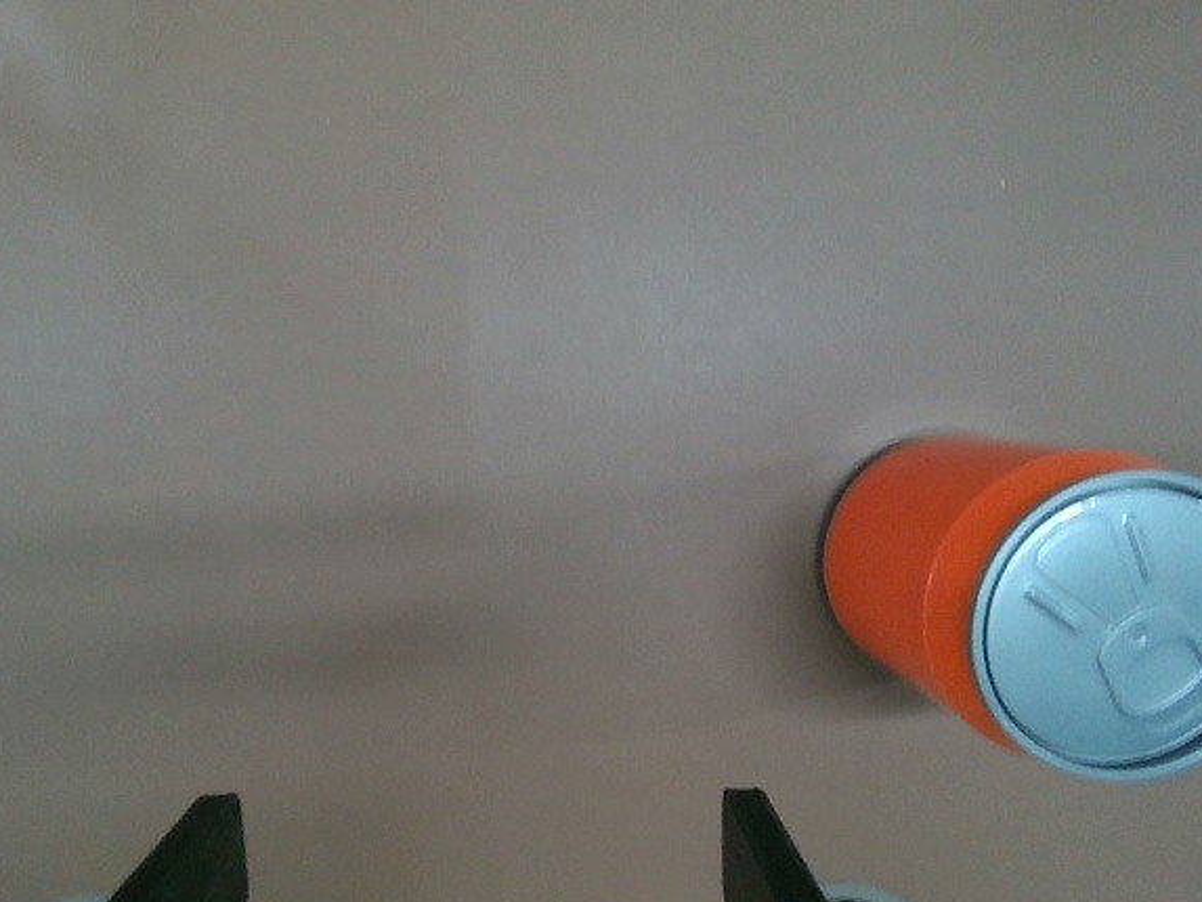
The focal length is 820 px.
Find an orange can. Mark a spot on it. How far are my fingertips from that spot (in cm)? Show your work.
Where the fingertips would meet: pixel (484, 802), depth ≈ 16.4 cm
Orange can: pixel (1024, 577), depth ≈ 41.5 cm
Forward = object depth - fingertip depth = 41.5 - 16.4 = 25.1 cm
Right of the fingertips ≈ 26.1 cm
Down from the fingertips ≈ -2.3 cm
Straight-line distance = √(forward² + right² + down²) = √(25.1² + 26.1² + (-2.3)²) = 36.3 cm
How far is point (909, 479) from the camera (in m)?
0.531
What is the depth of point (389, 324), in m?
0.594
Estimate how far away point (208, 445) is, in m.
0.608
